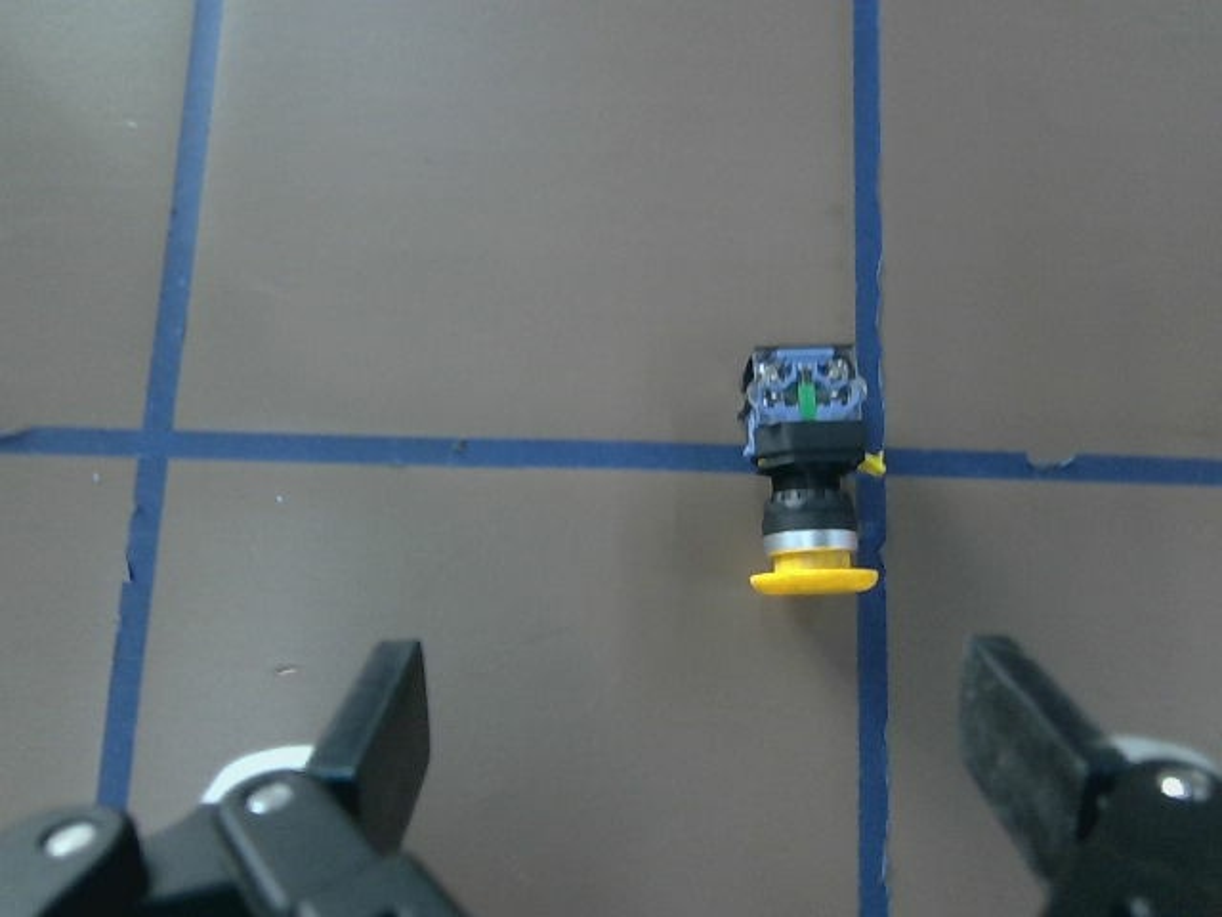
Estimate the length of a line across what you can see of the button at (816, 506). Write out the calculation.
Physical span ≈ 7.7 cm
Opposite edges: (805, 346), (823, 595)
Span in pixels = √((823 - 805)² + (595 - 346)²) = 250 px
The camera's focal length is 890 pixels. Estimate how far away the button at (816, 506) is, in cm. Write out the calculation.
Distance from the camera = focal length · physical span / span in pixels = 890 · 7.7 / 250 = 27.4 cm
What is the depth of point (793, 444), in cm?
27.3
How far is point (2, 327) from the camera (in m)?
0.300
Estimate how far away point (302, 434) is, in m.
0.298
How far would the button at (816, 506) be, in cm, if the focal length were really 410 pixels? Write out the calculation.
Distance from the camera = focal length · physical span / span in pixels = 410 · 7.7 / 250 = 12.6 cm
